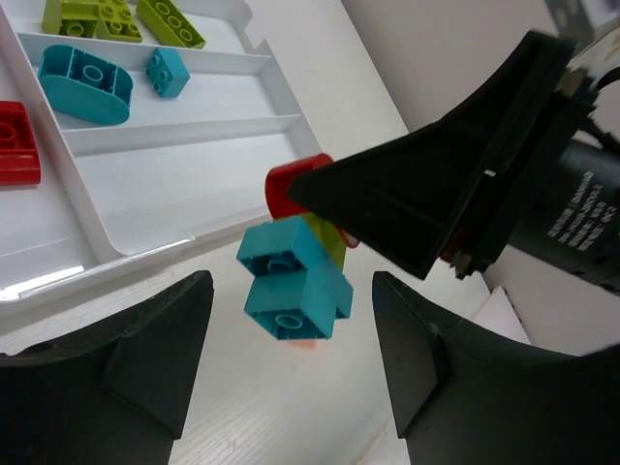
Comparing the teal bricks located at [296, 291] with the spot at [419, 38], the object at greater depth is the spot at [419, 38].
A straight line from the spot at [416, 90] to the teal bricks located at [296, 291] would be 647 millimetres long.
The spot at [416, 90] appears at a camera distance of 706 millimetres.
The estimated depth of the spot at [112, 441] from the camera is 75 millimetres.
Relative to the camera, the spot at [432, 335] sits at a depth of 83 millimetres.
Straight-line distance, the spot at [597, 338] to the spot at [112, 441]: 766 millimetres.
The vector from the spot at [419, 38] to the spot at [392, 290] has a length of 691 millimetres.
